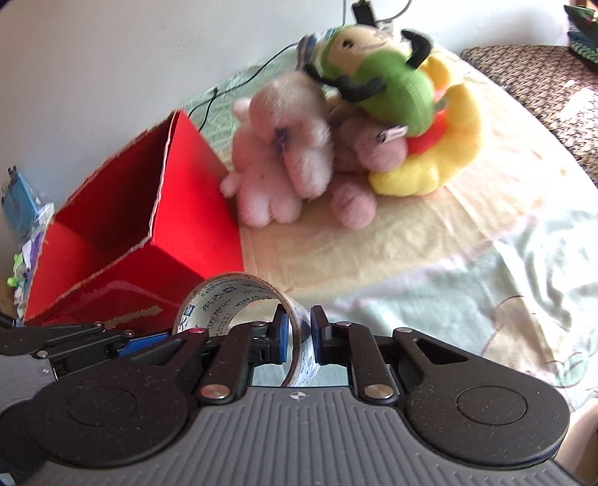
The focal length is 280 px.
**please estimate depth for pixel (339,280)**
21.8 cm

**What's the z-distance of pixel (134,148) from the camera?**
24.2 cm

**Depth check: which is nearer the camera, pixel (80,160) or pixel (481,189)?**
pixel (481,189)

**From where this photo was taken, how far away is pixel (174,353)?**
7.6 cm

**Is it pixel (383,203) or pixel (428,134) that's farther from the camera?**
pixel (383,203)

